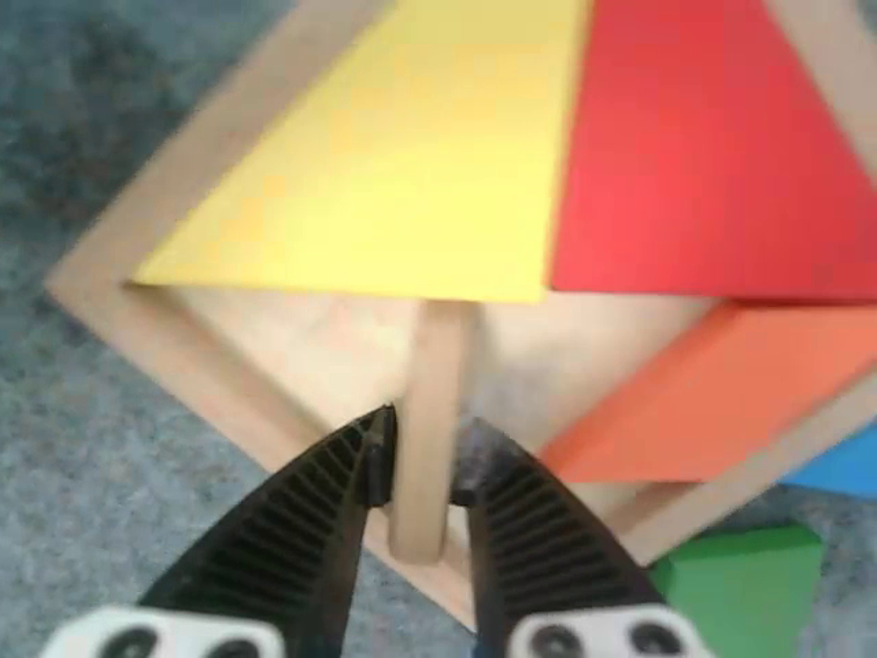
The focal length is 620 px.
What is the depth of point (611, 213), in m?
0.100
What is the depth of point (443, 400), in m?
0.108
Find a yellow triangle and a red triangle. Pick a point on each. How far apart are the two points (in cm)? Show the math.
Yellow triangle: at (413, 165), depth ≈ 9.7 cm
Red triangle: at (685, 152), depth ≈ 9.7 cm
Gap across the image ≈ 4.2 cm
Depth gap = 9.7 - 9.7 = 0.0 cm
Distance = √(gap across the image² + depth gap²) = √(4.2² + 0.0²) = 4.2 cm
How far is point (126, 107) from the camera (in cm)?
10.2
